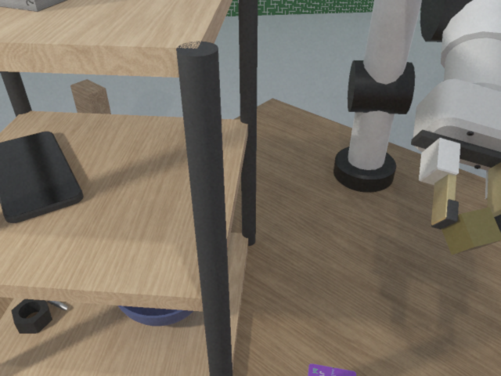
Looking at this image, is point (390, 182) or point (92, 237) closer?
point (92, 237)

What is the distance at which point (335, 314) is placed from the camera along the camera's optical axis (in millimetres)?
582

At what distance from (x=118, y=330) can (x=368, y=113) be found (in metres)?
0.48

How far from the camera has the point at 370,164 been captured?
771mm

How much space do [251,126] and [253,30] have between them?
0.12 m

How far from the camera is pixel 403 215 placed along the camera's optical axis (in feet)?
2.41

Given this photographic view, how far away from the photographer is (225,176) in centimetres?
46.6

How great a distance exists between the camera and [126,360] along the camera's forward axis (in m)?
0.51

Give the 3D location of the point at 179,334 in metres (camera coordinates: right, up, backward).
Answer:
(-0.085, -0.176, -0.540)

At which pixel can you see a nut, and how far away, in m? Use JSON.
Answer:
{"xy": [34, 321], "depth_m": 0.530}

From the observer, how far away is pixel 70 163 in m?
0.49

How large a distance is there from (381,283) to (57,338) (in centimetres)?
42.2

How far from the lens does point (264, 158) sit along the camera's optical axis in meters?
0.87

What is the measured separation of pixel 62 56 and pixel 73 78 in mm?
2726

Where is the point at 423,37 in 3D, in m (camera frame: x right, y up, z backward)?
(0.173, 0.150, -0.449)

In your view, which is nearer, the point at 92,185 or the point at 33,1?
the point at 33,1

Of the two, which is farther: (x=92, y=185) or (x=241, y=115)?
(x=241, y=115)

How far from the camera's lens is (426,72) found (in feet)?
9.14
